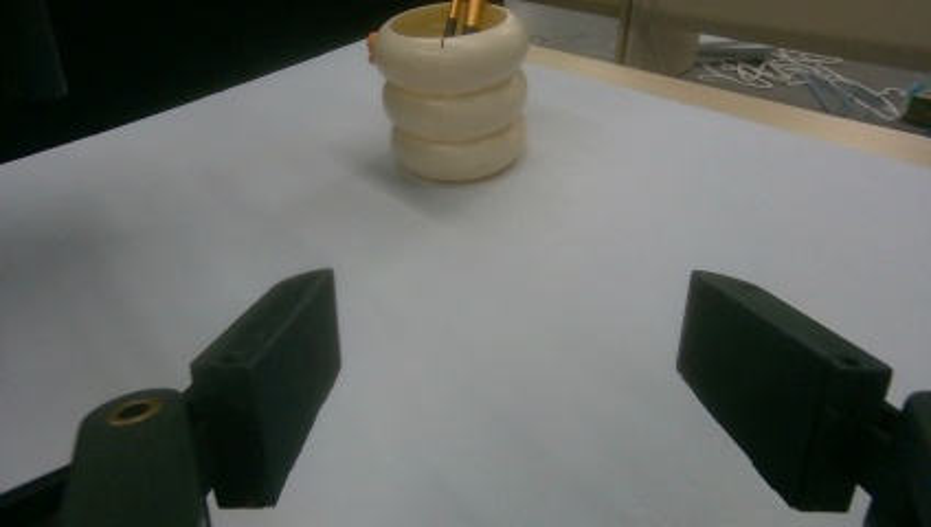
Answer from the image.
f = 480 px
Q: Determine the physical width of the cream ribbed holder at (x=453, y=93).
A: 95 mm
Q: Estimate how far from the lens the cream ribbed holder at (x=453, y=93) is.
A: 294 mm
